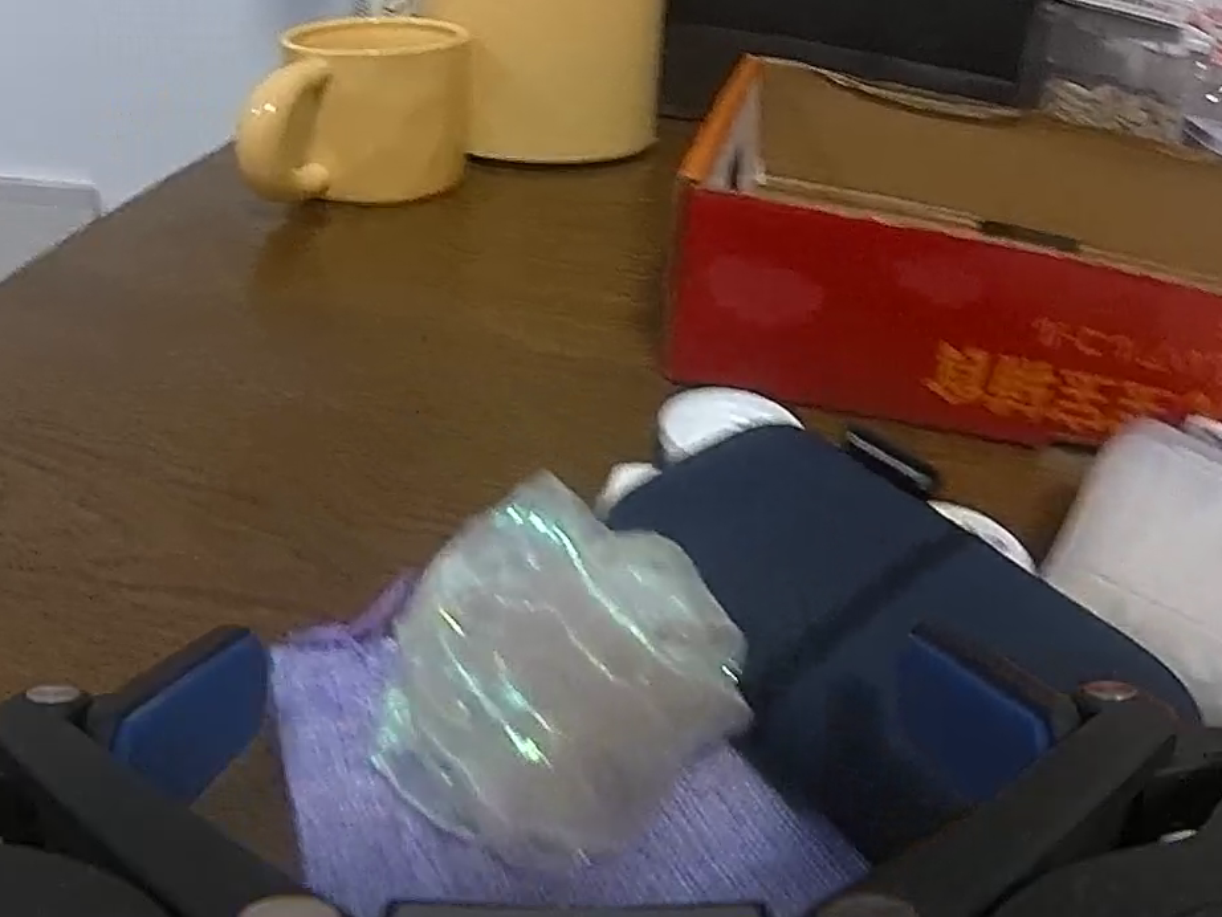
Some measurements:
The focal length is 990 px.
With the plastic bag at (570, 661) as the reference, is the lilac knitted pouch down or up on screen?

down

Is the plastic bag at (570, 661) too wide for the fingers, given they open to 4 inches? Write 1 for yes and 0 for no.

0

